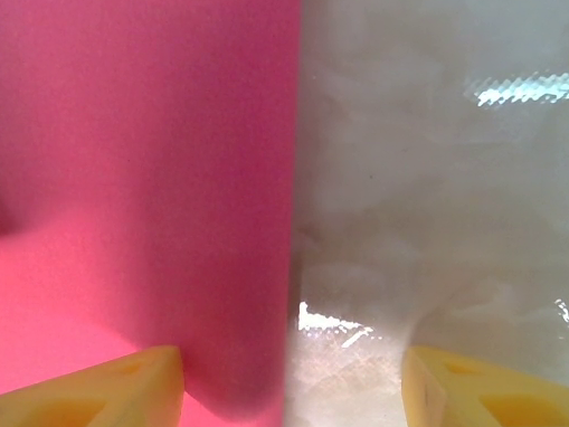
**Question:** distance from camera to the surface at (x=452, y=335) in centimeters? Round it. Number only.
**Answer:** 9

**Question:** Depth reading at the surface at (x=377, y=226) in centimeters? Round it. Number only.
**Answer:** 9

**Question:** If I'm looking through this camera, how far away is the surface at (x=24, y=382) in centimeters? Round it. Number only.
**Answer:** 11

**Question:** The surface at (x=485, y=100) closer than 3.6 centimetres to the lens? Yes or no?
**Answer:** no

**Question:** Compare the depth of the surface at (x=210, y=41) and the surface at (x=244, y=405); which is closer to the camera?
**Answer:** surface at (x=210, y=41)

**Question:** Would you say the surface at (x=396, y=297) sits under 19 centimetres away from the camera? Yes or no?
**Answer:** yes

